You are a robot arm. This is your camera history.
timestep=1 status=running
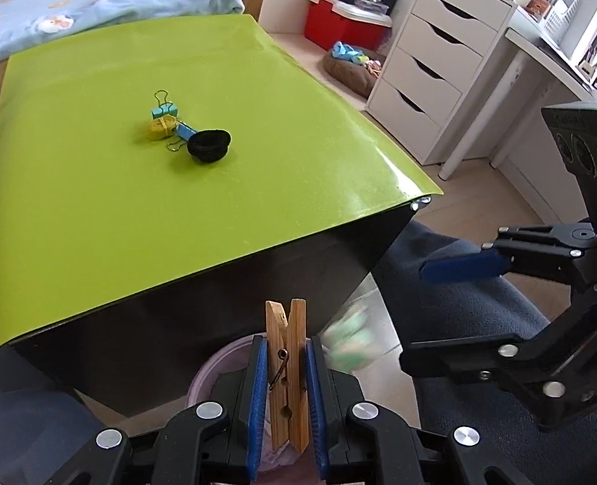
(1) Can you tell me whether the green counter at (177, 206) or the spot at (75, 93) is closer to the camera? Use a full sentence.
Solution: In the depth comparison of the green counter at (177, 206) and the spot at (75, 93), the closer one is the green counter at (177, 206).
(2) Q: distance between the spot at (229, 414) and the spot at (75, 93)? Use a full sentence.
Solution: The vector from the spot at (229, 414) to the spot at (75, 93) has a length of 41.2 centimeters.
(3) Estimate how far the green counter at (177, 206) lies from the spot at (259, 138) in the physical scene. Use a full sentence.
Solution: Measured point to point, the spot at (259, 138) and the green counter at (177, 206) are 12.1 centimeters apart.
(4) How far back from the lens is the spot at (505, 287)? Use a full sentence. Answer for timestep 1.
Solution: The distance from the camera to the spot at (505, 287) is 29.2 centimeters.
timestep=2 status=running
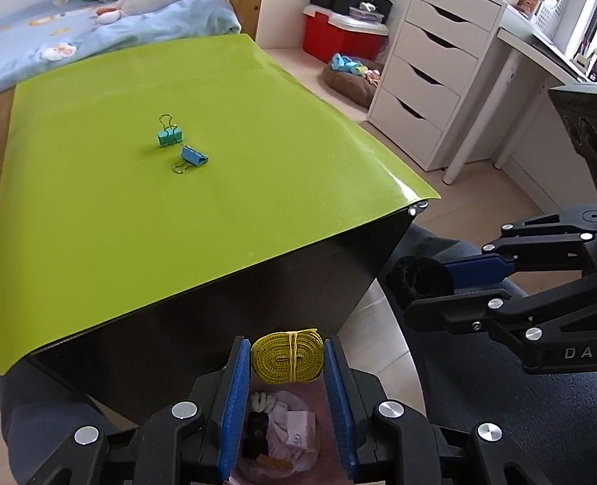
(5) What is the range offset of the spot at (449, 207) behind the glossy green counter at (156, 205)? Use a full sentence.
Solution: The distance from the camera to the spot at (449, 207) exceeds that to the glossy green counter at (156, 205) by 75.9 centimeters.
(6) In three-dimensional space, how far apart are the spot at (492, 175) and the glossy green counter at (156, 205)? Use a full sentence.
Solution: The actual distance between the spot at (492, 175) and the glossy green counter at (156, 205) is close to 145.1 centimeters.
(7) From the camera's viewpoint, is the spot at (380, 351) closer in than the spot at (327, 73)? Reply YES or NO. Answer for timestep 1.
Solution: YES.
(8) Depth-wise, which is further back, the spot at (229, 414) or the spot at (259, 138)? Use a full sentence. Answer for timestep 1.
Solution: Checking the spot at (229, 414) against the spot at (259, 138), the farther from the camera turns out to be the spot at (259, 138).
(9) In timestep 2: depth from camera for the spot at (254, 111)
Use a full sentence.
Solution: From the look of it, the spot at (254, 111) is 40.2 centimeters from the camera.
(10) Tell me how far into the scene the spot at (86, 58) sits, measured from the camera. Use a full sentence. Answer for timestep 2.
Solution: The photo places the spot at (86, 58) at a depth of 47.8 centimeters.
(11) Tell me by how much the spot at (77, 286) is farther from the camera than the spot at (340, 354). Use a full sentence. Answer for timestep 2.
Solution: Measured from the camera, the spot at (77, 286) sits behind the spot at (340, 354) by 9.7 centimeters.
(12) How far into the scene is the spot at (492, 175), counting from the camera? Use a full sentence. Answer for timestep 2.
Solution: The spot at (492, 175) lies at roughly 127.7 centimeters from the camera.
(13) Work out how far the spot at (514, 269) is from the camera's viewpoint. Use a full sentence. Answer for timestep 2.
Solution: The distance from the camera to the spot at (514, 269) is 15.5 centimeters.
